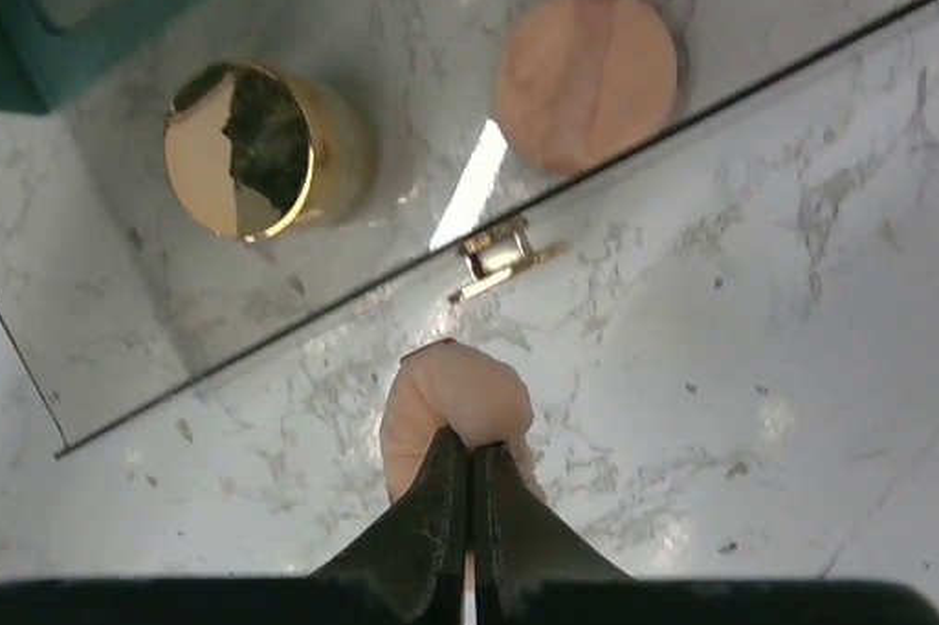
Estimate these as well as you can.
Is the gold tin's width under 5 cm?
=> Nope
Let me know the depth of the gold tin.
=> 22.1 cm
